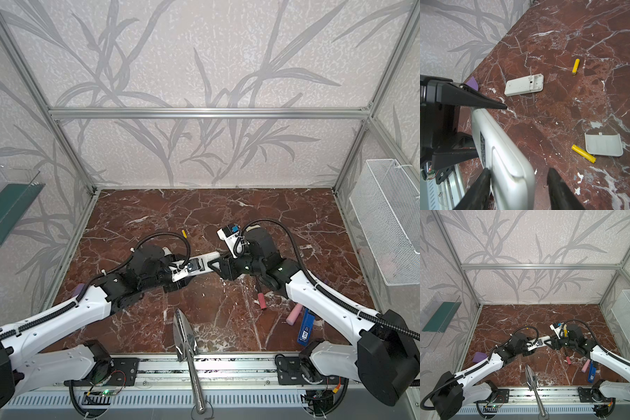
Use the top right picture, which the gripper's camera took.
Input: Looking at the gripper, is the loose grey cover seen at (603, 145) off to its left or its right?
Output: right
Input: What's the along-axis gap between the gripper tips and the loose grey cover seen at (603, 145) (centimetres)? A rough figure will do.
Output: 10 centimetres
